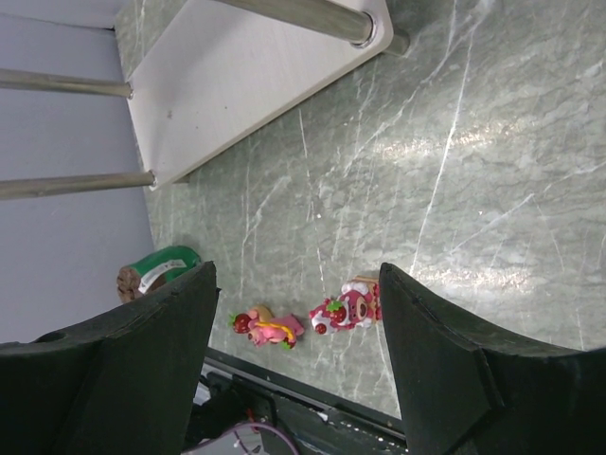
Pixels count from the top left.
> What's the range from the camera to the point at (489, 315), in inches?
14 in.
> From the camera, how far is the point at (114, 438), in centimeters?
8 cm.
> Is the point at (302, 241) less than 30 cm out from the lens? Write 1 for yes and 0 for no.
0
